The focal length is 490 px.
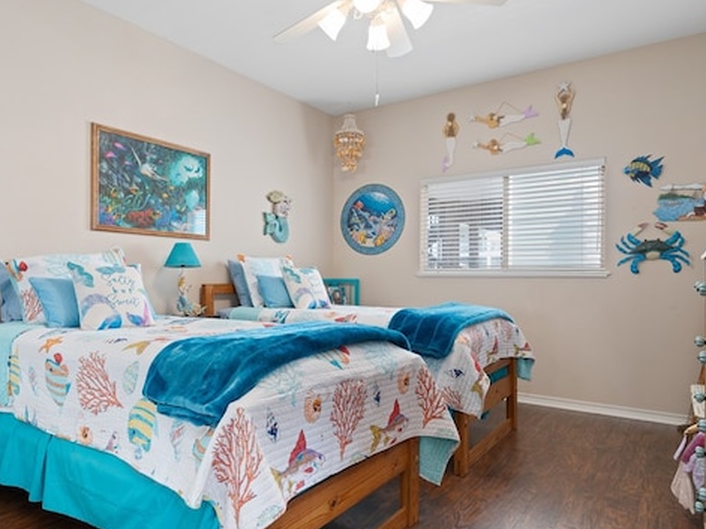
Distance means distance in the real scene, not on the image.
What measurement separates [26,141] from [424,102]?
130 inches

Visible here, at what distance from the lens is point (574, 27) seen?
3.45 meters

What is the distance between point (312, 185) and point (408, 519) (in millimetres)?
3502

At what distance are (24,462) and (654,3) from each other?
4186mm

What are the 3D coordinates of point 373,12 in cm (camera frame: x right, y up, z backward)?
(10, 130, -258)

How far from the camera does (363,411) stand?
169 centimetres

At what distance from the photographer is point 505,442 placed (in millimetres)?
3079

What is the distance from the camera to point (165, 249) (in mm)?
3379

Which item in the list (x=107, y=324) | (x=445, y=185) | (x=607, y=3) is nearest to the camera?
(x=107, y=324)

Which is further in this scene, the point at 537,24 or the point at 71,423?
the point at 537,24

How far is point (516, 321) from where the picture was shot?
418 centimetres

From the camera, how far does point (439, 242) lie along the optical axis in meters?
4.58

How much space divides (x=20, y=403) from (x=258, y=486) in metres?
1.36

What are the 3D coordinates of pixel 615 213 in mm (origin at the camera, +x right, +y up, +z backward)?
(1937, 375, -3850)

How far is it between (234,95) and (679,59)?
10.7 feet

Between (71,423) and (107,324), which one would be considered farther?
(107,324)

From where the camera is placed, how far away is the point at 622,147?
151 inches

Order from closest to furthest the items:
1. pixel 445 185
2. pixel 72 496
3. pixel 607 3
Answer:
pixel 72 496 < pixel 607 3 < pixel 445 185

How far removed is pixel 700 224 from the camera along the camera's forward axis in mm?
3574

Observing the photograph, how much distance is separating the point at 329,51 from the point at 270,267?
168cm

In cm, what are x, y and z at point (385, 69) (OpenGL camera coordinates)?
(25, 156, -402)

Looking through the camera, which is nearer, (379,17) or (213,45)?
(379,17)

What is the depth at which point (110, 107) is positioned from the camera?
9.87 ft
